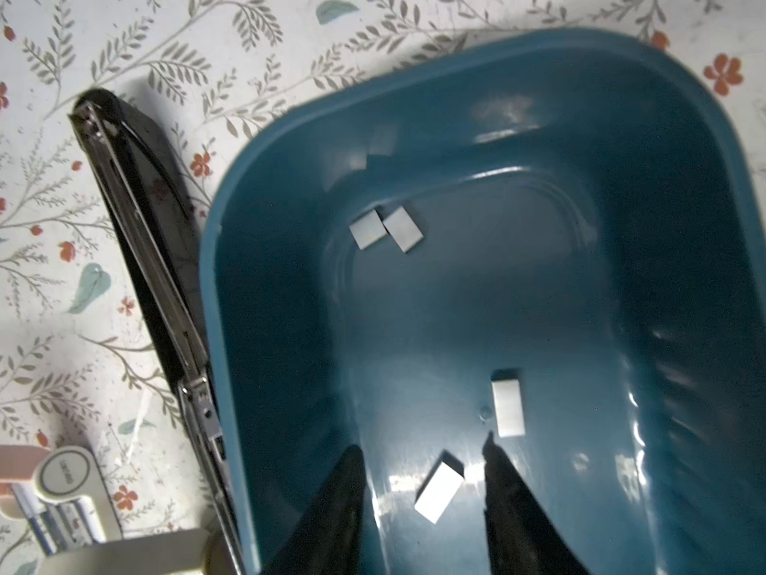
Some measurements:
Is the tool tip left of the teal tray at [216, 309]? Answer yes or no. no
How far are the pincers' tips from the staples, in meters? Leave out the unit. 0.074
Sideways adjustment for the black stapler, in meters? Leave out the unit. Count right as positive. -0.129
